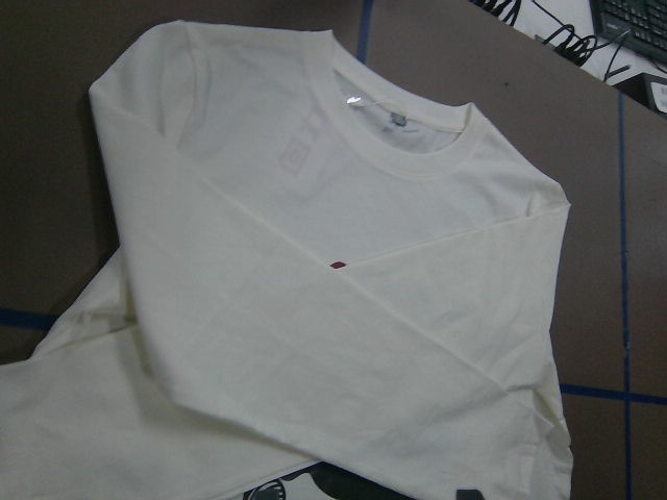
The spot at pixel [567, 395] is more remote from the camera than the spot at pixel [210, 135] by 16.5 centimeters.
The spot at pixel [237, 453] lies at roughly 32.7 centimeters from the camera.
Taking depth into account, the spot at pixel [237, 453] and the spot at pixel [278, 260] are 13.7 centimeters apart.
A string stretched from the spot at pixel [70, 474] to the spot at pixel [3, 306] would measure 10.4 centimeters.
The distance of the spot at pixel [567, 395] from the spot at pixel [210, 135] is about 44.6 centimeters.
